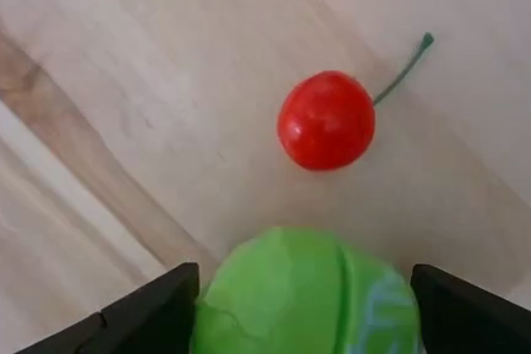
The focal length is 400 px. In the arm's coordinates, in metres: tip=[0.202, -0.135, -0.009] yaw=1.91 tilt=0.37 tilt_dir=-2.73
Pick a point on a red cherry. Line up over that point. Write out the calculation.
Red cherry: at (327, 120)
Spot straight below the gripper: (315, 285)
Gap right in the picture ≈ 0.002 m
Gap up in the picture ≈ 0.042 m
Picture right, in the arm's axes = (cos(yaw), sin(yaw)) = (cos(1.91), sin(1.91)) = (-0.333, 0.943)
Picture up, in the arm's axes = (-sin(yaw), cos(yaw)) = (-0.943, -0.333)
Move = gap right × picture right + gap up × picture up = 0.002 × (-0.333, 0.943) + 0.042 × (-0.943, -0.333) = (-0.040, -0.012) m
Target = tip + move = (0.202, -0.135) + (-0.040, -0.012) = (0.162, -0.147) m
Distance to move = √((-0.040)² + (-0.012)²) = 0.042 m
Lined up already (within 0.02 m)? 0.042 ≥ 0.02, so no
